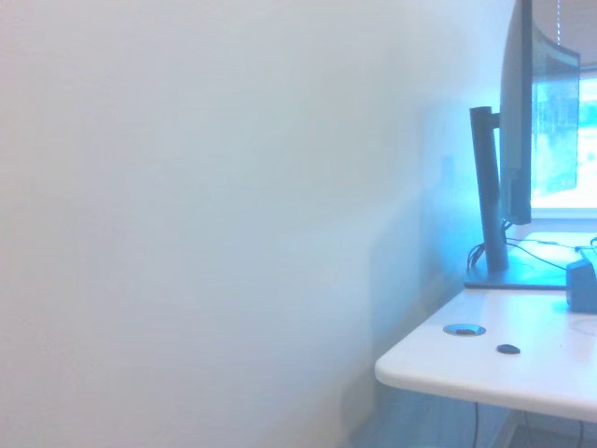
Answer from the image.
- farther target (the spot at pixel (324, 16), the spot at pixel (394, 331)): the spot at pixel (394, 331)
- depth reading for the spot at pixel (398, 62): 110.0 centimeters
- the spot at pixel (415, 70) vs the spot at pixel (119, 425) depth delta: 63.1 centimeters
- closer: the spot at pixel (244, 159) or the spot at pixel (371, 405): the spot at pixel (244, 159)
